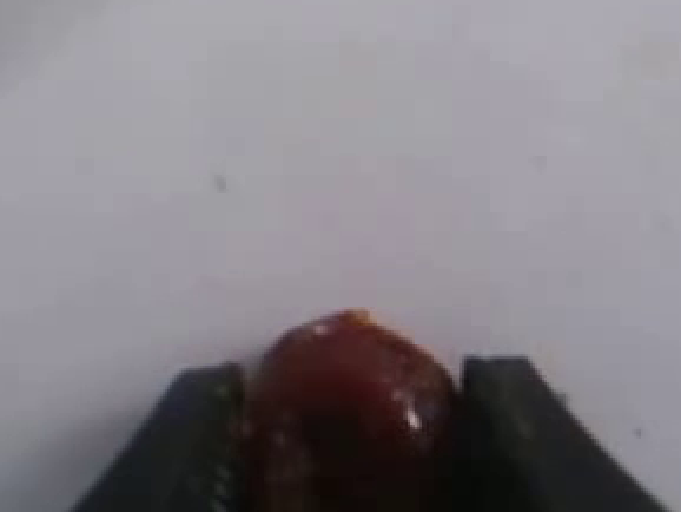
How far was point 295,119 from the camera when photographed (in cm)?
12.4

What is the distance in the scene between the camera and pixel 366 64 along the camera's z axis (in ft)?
0.402

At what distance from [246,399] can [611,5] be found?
56mm

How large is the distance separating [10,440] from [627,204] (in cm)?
7.2

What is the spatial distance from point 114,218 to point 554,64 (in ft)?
0.165

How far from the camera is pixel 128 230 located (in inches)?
4.99

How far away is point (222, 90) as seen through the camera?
0.124 meters

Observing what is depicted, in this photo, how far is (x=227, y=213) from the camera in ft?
0.413

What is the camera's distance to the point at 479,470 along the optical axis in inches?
4.28

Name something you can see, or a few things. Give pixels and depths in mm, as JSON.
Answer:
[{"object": "date", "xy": [340, 489], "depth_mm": 115}]

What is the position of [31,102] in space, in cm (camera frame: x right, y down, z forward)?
(-3.3, -1.7, 12.5)

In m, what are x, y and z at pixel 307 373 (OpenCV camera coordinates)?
(-0.003, 0.012, 0.116)

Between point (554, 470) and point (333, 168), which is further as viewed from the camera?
point (333, 168)

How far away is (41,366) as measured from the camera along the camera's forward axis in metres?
0.130

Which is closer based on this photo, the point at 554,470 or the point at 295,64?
the point at 554,470

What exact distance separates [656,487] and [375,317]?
0.035 meters

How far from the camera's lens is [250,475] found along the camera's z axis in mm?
116
